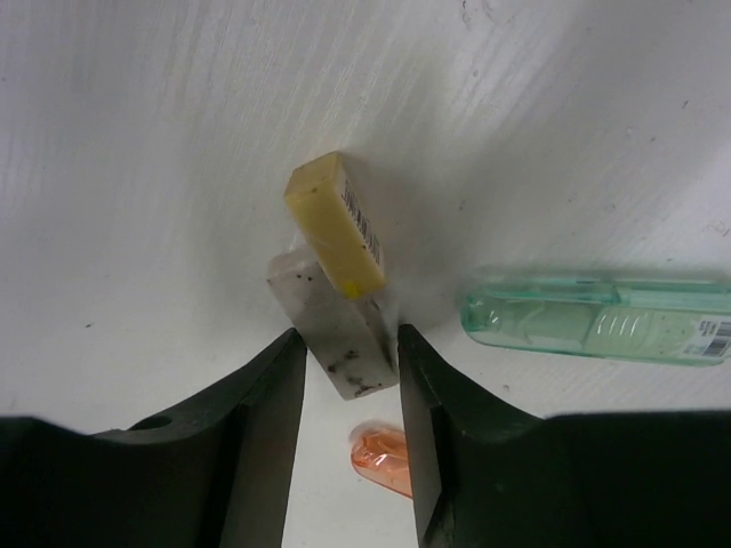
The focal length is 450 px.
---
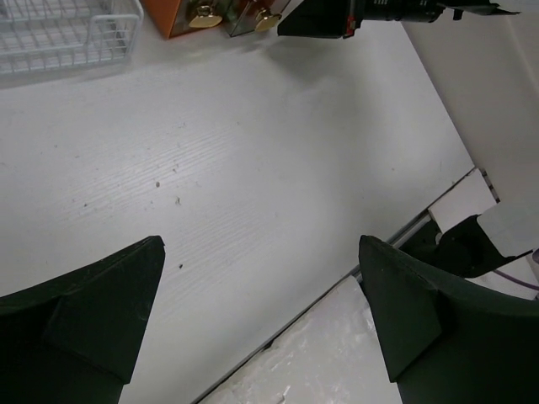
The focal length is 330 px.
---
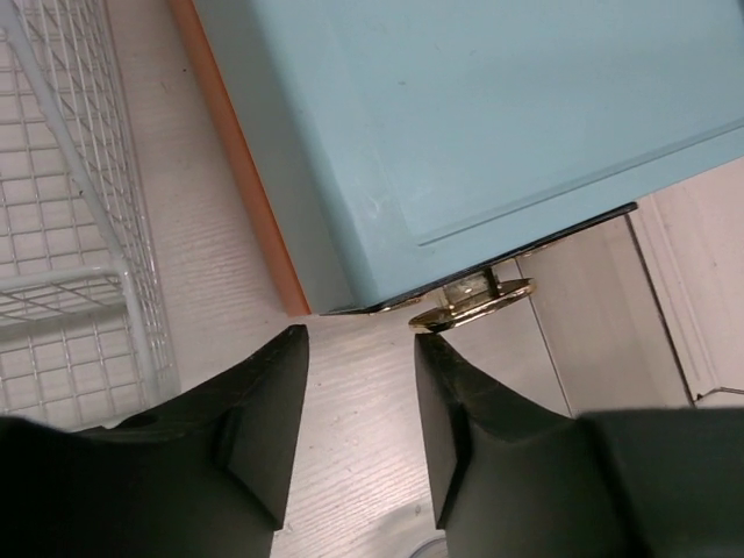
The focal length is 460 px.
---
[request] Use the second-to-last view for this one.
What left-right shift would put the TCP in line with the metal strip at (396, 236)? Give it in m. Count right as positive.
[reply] +0.196
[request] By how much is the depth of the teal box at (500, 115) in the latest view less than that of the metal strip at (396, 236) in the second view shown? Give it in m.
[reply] 0.393
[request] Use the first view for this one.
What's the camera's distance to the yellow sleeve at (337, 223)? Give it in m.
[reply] 0.106
